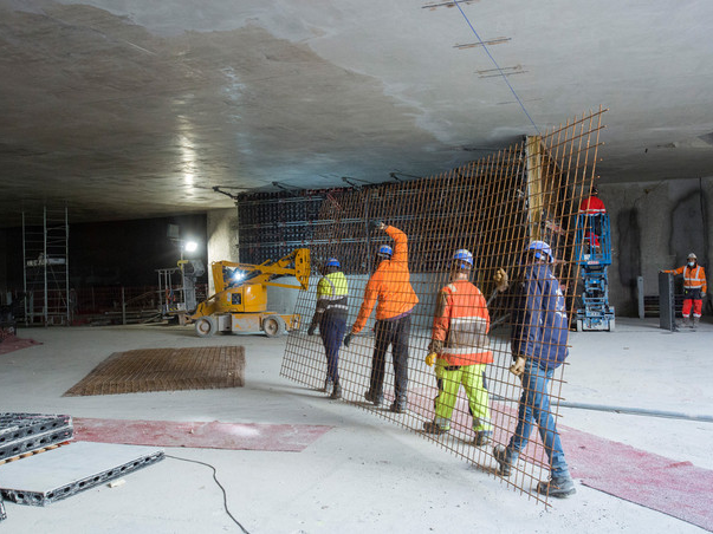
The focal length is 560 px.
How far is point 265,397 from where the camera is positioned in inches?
288

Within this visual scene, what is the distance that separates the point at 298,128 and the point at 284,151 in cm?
196

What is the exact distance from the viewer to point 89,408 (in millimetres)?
7069

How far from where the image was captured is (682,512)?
12.1ft

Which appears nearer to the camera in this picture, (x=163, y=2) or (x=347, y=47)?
(x=163, y=2)

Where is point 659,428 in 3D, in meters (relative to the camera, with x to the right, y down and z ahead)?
(2.95, 1.58, 5.60)

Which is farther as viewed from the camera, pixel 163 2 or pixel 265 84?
pixel 265 84

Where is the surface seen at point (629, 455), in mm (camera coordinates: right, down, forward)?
(2282, 1579, 4791)

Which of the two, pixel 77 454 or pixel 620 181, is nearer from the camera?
pixel 77 454

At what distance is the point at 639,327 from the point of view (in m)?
14.6

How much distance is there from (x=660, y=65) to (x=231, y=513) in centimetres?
785

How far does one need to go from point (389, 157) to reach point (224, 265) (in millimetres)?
5263

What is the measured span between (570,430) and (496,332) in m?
9.50

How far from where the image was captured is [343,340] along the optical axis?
7.42 meters

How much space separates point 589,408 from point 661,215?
14.1 meters

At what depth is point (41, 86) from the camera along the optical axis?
7724 millimetres

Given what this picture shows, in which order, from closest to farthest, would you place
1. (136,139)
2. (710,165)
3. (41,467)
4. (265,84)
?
(41,467)
(265,84)
(136,139)
(710,165)

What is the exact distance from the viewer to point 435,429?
546 cm

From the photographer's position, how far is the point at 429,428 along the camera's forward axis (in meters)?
5.51

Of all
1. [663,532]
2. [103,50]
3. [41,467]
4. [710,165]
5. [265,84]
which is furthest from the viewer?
[710,165]

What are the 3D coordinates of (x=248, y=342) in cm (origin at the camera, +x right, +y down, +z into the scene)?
(-261, 182, 1347)

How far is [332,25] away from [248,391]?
4.81 metres

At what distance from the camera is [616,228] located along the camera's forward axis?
1848 centimetres
